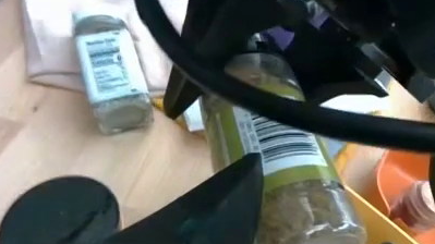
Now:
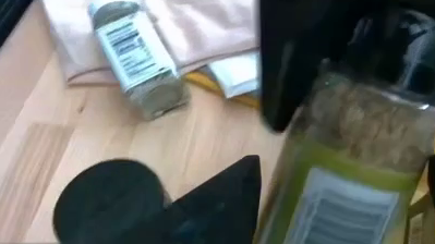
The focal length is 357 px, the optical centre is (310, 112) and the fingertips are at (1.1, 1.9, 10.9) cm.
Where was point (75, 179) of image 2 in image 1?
[30, 189]
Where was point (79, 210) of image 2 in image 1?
[28, 224]
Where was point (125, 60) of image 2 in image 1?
[100, 73]
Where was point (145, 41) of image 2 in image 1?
[124, 60]
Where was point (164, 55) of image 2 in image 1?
[139, 76]
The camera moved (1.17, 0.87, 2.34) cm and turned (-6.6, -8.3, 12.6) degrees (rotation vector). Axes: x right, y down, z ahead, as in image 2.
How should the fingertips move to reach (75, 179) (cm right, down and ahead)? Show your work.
Match in image 1: (30, 189)
Lens distortion: small
Without the rotation = (30, 189) rotated by (6.6, 8.3, -12.6) degrees = (127, 189)
Parallax in x = 127 − 75 = 52 px
Pixels from centre = 127 − 310 = -183 px
Depth = (focal length × move right − pixels from centre × move ahead) ÷ parallax = (357 × 1.17 − (-183) × 2.34) ÷ 52 = (417.69 − (-428.22)) ÷ 52 = 845.91 ÷ 52 = 16.3 cm
Right of the camera = (x − centre x) × depth ÷ focal length = (75 − 310) × 16.3 ÷ 357 = -10.7 cm
Down from the camera = (y − centre y) × depth ÷ focal length = (179 − 112) × 16.3 ÷ 357 = 3.1 cm
From the fingertips = (right, down, depth) − fingertips = (-10.7, 3.1, 16.3) − (1.1, 1.9, 10.9) = (-11.8, 1.2, 5.4) cm
If I closed now, would that point be between the fingertips? no
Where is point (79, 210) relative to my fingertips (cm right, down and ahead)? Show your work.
Match in image 1: (28, 224)
Lens distortion: small
Without the rotation = (28, 224) rotated by (6.6, 8.3, -12.6) degrees = (134, 219)
Parallax in x = 134 − 79 = 55 px
Pixels from centre = 134 − 310 = -176 px
Depth = (focal length × move right − pixels from centre × move ahead) ÷ parallax = (357 × 1.17 − (-176) × 2.34) ÷ 55 = (417.69 − (-411.84)) ÷ 55 = 829.53 ÷ 55 = 15.1 cm
Right of the camera = (x − centre x) × depth ÷ focal length = (79 − 310) × 15.1 ÷ 357 = -9.8 cm
Down from the camera = (y − centre y) × depth ÷ focal length = (210 − 112) × 15.1 ÷ 357 = 4.1 cm
From the fingertips = (right, down, depth) − fingertips = (-9.8, 4.1, 15.1) − (1.1, 1.9, 10.9) = (-10.9, 2.2, 4.2) cm
If I closed now, would that point be between the fingertips? no
